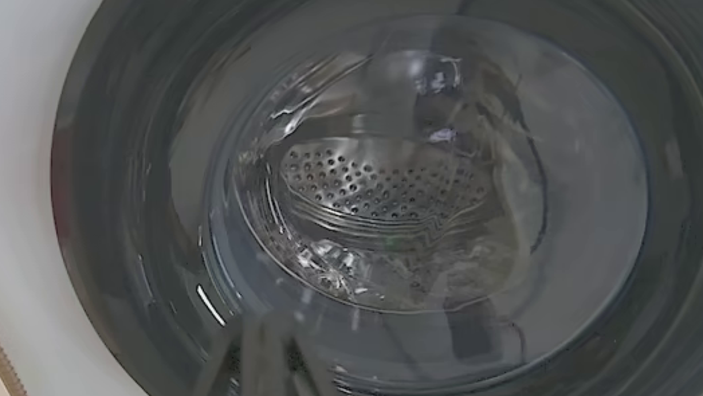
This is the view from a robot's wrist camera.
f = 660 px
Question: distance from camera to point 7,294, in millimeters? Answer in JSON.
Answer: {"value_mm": 562}

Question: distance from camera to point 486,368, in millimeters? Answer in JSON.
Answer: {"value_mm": 565}

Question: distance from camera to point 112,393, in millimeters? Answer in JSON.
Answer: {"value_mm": 612}

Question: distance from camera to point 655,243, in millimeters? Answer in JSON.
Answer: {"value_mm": 482}

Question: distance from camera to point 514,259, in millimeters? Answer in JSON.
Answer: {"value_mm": 535}

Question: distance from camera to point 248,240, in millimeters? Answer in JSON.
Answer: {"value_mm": 541}

